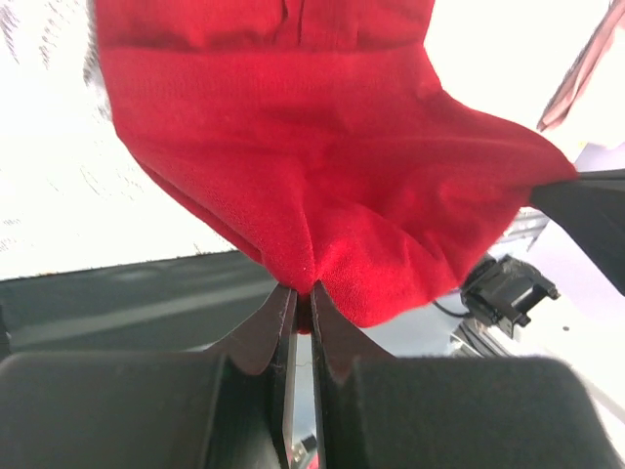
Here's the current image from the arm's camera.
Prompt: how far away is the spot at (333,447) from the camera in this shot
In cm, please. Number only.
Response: 6.2

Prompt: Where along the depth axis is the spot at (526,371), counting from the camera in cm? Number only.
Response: 3.2

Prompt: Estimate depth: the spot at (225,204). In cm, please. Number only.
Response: 16.9

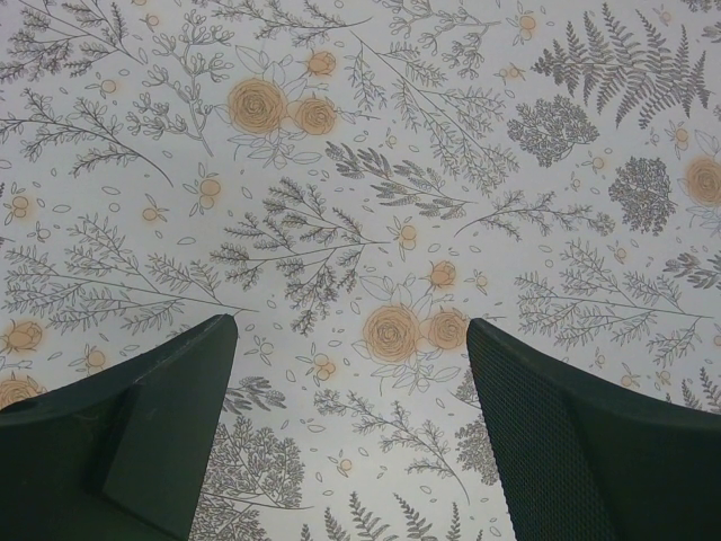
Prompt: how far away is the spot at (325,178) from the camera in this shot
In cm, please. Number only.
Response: 30.6

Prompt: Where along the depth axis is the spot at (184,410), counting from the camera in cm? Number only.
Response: 10.7

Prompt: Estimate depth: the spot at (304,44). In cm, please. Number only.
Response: 31.1

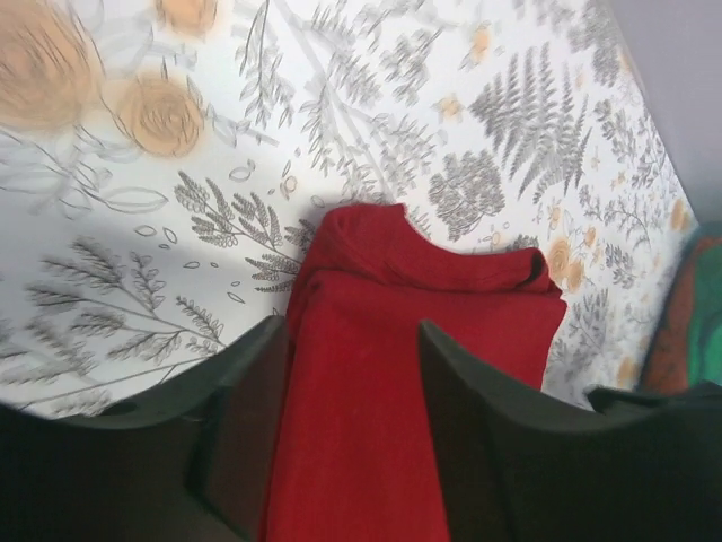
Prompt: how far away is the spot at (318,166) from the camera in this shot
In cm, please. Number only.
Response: 19.8

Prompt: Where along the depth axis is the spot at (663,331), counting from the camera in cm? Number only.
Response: 56.3

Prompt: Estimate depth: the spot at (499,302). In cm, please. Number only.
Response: 27.7

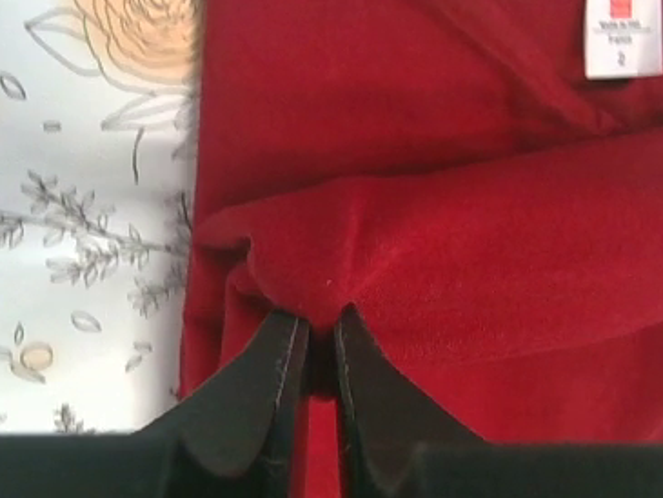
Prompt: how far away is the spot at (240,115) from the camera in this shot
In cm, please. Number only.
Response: 15.4

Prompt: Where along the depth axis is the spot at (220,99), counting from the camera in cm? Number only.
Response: 15.1

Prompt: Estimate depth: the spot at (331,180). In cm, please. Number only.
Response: 16.1

